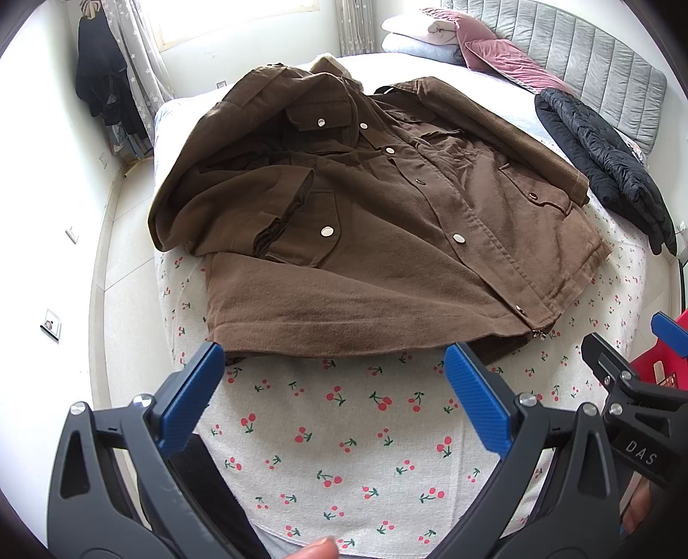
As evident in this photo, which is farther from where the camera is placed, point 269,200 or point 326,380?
point 269,200

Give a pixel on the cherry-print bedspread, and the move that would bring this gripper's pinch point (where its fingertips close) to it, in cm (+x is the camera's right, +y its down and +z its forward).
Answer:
[344, 430], offset (0.6, 8.2, 4.6)

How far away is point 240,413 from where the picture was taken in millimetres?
186

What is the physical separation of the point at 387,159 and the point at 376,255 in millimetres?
201

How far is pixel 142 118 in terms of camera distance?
127.2cm

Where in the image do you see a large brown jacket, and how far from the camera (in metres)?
(387,224), 0.289 metres

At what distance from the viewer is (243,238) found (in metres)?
0.258

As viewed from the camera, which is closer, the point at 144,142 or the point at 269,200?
the point at 269,200

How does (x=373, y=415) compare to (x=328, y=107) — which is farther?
(x=328, y=107)

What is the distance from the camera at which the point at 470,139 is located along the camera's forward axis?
16.70 inches

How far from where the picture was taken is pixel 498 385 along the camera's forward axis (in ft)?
0.250

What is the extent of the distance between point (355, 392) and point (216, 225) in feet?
0.765

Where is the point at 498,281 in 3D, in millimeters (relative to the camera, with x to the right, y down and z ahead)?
(167, 6, 239)

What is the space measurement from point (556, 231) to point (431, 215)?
0.644 ft

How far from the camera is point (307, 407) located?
0.621ft

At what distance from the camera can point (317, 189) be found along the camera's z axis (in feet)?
1.106

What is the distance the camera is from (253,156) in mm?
362

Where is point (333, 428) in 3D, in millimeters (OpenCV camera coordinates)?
(-3, 116, 178)

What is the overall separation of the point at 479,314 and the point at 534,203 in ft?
0.829
